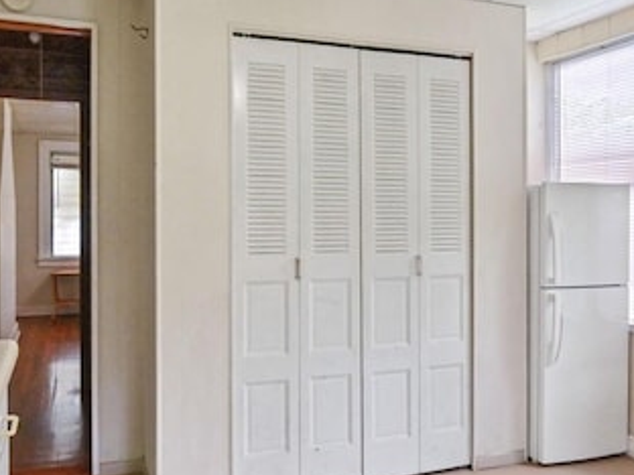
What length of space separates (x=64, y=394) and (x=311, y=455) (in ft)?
6.95

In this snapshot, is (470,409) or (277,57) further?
(470,409)

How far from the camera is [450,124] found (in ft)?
10.4

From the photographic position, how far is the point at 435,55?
314cm

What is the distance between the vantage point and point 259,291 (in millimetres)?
2787

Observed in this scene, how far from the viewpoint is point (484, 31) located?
10.6 ft

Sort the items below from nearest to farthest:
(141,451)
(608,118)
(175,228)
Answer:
(175,228) → (141,451) → (608,118)

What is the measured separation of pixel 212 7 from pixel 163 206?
950mm

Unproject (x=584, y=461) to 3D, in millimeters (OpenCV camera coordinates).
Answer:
(1443, 1214, 3388)

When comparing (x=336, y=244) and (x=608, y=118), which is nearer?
(x=336, y=244)

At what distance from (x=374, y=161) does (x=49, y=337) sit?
13.4 ft

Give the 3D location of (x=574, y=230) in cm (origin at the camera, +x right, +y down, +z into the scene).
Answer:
(138, -5, 328)

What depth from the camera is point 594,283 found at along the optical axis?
3.35 metres

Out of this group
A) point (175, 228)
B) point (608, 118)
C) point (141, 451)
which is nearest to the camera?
point (175, 228)

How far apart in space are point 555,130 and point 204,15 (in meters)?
2.59

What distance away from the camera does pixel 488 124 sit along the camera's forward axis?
10.6 feet

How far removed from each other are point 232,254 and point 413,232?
3.20ft

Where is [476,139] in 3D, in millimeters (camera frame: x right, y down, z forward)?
(851, -541, 3212)

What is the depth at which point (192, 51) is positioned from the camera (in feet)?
8.54

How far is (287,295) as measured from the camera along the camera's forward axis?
9.32 feet

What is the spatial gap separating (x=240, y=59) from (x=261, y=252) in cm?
92

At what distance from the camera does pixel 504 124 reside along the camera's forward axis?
329cm

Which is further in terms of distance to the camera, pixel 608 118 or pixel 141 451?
pixel 608 118
